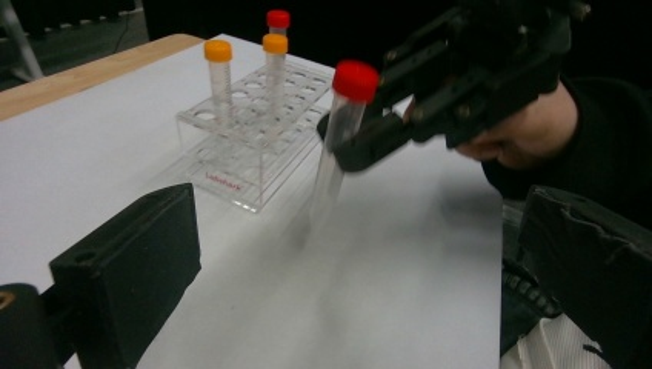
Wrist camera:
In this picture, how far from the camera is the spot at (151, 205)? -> 7.3 cm
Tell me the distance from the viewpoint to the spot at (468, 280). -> 27.4 cm
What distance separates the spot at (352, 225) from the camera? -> 30.1 cm
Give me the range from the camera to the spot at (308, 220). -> 29.8 cm
